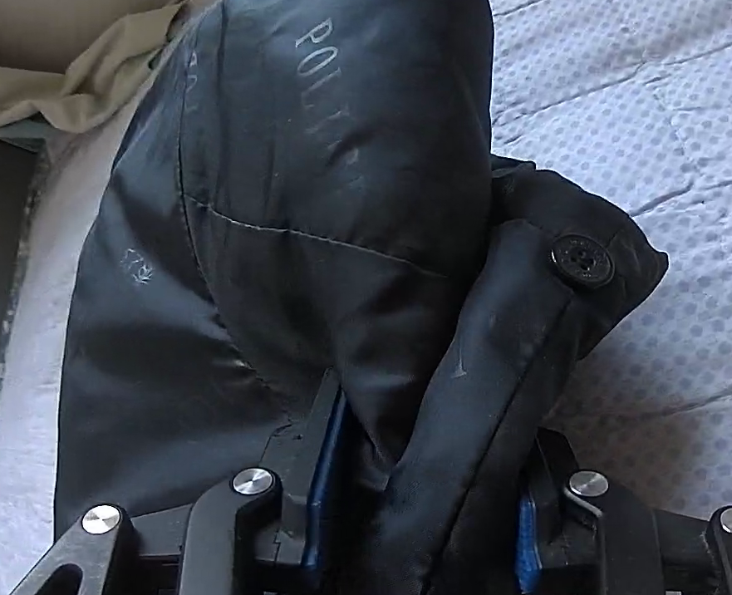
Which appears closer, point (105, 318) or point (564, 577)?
point (564, 577)

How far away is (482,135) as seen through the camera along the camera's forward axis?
114mm

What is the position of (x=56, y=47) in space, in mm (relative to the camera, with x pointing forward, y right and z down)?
(887, -709, -531)

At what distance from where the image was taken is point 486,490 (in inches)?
3.28

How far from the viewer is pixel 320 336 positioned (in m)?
0.121

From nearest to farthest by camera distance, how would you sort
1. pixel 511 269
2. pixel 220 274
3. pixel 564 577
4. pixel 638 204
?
pixel 564 577
pixel 511 269
pixel 220 274
pixel 638 204

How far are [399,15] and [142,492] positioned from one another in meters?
0.159

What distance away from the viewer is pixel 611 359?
15.9 centimetres

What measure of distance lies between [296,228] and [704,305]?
13.0 cm

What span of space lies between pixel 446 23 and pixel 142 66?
82.1 centimetres

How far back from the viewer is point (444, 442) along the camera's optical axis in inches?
3.46

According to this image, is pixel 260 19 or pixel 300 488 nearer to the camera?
pixel 300 488

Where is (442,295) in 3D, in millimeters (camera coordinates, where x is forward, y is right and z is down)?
(106, 16, 0)

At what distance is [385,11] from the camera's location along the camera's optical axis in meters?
0.119

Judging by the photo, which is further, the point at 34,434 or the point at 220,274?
the point at 34,434

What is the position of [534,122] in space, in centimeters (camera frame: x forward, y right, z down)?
(21.7, 7.7, -8.0)

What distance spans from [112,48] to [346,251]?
3.152ft

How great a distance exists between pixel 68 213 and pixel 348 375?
91.3cm

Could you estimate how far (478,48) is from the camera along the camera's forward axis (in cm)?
12.0

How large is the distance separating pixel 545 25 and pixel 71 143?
1.108m

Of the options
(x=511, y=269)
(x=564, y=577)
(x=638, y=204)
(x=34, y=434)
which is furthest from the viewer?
(x=34, y=434)

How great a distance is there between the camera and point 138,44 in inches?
30.27

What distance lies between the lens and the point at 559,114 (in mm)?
208
